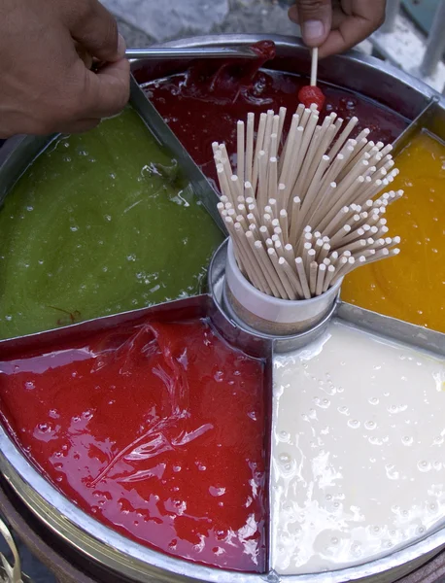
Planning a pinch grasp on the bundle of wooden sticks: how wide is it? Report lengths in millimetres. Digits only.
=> 115
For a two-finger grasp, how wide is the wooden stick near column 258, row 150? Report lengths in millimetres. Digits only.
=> 4
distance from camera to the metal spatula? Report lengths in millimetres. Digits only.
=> 769
